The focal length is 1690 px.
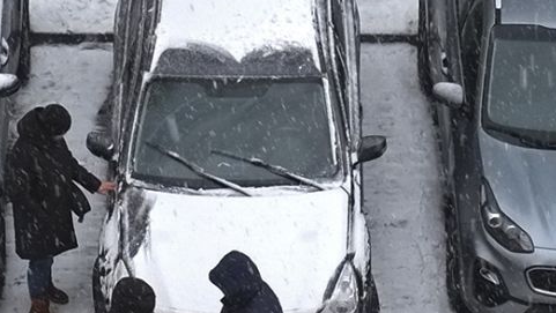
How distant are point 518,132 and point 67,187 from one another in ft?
9.37

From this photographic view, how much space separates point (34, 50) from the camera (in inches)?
515

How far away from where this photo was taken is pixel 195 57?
10.8m

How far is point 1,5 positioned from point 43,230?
7.50ft

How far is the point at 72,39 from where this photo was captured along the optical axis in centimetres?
1316

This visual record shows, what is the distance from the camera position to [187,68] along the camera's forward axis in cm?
1074

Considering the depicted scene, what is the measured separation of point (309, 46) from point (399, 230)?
151 centimetres

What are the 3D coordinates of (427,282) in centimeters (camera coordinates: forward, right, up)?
(1117, 98, -83)

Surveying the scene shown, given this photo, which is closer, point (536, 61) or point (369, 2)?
point (536, 61)

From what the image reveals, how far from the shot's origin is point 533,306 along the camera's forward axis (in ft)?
33.6

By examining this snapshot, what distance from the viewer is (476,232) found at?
34.2ft

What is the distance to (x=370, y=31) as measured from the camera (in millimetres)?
13352

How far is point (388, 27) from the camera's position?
1342cm

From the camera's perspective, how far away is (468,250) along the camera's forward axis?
10.5 metres

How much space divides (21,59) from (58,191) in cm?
246

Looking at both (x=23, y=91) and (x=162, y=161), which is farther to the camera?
(x=23, y=91)

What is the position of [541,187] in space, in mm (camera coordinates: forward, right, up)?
(10436, 1620, -192)

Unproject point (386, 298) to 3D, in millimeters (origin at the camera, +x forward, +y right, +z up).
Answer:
(11042, 707, -926)

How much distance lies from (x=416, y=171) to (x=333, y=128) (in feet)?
5.29

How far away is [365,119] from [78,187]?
265 cm
